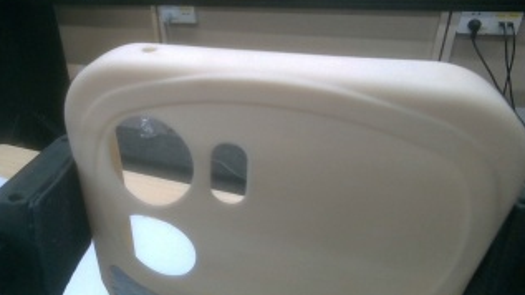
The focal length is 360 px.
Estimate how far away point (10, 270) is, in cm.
7.0
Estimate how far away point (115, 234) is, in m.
0.08
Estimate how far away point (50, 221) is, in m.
0.07
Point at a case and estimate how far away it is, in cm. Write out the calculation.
Pixel: (325, 196)
Edge pixels: (80, 174), (513, 202)
Span in the image = sqrt((513 - 80)**2 + (202 - 174)**2) = 434 px
Real span ~ 8.2 cm
Depth = focal length * real span / span in the image = 360 * 8.2 / 434 = 6.8 cm
